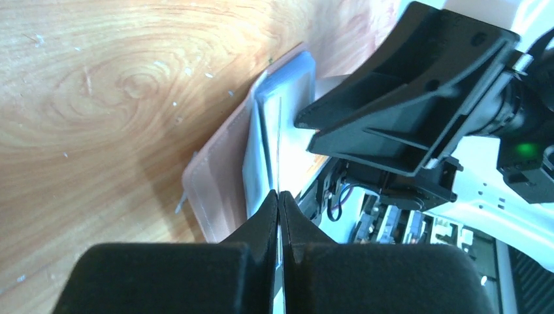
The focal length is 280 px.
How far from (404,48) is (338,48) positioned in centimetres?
11.0

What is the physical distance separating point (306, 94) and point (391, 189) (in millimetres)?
233

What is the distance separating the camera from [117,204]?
116 millimetres

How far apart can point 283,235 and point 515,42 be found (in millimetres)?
166

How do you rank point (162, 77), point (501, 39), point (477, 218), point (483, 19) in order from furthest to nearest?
point (477, 218), point (483, 19), point (501, 39), point (162, 77)

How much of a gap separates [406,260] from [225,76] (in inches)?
5.51

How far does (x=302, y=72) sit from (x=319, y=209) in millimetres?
230

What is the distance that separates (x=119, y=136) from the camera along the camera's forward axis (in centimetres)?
10.8

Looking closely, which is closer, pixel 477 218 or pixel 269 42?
pixel 269 42

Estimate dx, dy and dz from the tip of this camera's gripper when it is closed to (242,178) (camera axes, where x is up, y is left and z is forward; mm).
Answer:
(7, 24, 26)

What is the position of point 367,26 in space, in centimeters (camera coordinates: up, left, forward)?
(17.5, -11.2, 36.8)

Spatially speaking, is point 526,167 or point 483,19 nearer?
point 483,19

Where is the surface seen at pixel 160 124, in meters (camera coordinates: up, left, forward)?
(0.016, 0.054, 0.124)

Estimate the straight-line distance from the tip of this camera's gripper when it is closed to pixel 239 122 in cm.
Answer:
4.7

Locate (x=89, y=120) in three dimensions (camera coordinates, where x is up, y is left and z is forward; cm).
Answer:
(1.4, 6.7, 9.7)

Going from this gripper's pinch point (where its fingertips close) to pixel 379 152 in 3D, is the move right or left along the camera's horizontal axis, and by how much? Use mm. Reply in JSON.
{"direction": "right", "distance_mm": 70}

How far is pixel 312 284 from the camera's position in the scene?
0.031 m

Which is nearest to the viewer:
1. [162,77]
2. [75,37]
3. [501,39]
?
[75,37]

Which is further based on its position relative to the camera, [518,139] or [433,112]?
[518,139]

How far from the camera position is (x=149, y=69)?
11.2 cm

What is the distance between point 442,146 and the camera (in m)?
0.197

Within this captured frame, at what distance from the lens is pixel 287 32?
19.6cm

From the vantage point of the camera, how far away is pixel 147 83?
0.368ft

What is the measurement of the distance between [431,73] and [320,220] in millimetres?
280

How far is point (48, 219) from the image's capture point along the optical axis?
3.70 inches

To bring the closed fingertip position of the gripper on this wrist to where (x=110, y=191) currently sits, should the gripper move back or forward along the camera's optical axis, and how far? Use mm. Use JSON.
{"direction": "back", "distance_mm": 38}

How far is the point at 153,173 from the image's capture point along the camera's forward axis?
0.419ft
